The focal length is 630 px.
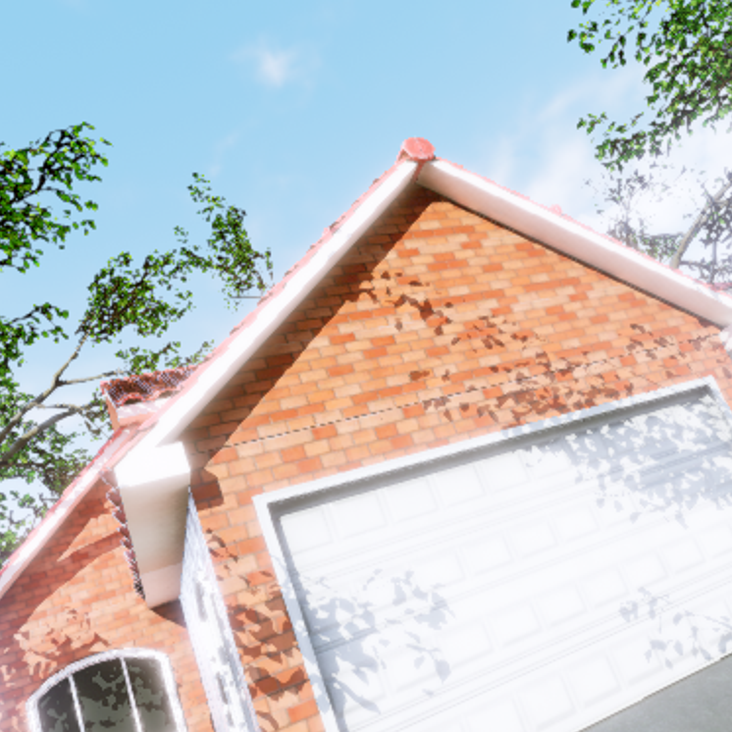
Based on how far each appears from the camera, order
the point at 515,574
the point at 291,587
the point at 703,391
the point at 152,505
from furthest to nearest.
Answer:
the point at 703,391 → the point at 515,574 → the point at 152,505 → the point at 291,587

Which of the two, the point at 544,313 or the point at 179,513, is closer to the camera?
the point at 179,513

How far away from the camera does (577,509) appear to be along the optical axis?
5734mm

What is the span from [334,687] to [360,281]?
3.61 metres

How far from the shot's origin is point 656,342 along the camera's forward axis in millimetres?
6882

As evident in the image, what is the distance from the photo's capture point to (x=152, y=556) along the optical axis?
6.42m

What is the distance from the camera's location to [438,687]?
4.59 meters

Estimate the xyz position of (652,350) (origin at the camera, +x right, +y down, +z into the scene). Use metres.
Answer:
(3.07, -0.14, 6.81)

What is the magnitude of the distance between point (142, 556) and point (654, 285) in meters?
6.23

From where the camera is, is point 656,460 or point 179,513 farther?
point 656,460

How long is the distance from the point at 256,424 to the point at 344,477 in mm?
842

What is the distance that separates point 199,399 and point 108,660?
259 inches

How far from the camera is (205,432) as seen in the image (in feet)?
16.3

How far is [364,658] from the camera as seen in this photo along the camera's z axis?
4.55 metres

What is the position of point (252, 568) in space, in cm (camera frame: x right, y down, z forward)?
(-86, 153, 455)

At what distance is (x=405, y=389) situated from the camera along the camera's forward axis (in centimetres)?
569

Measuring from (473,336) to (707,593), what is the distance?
3.31 meters

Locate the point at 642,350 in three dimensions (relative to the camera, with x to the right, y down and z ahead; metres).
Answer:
(2.95, -0.14, 6.77)

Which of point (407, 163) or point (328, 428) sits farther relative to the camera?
point (407, 163)

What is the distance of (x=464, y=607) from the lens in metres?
4.97

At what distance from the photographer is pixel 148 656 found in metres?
9.21

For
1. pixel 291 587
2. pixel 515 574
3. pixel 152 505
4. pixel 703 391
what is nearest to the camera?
pixel 291 587

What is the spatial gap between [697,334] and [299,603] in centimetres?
536
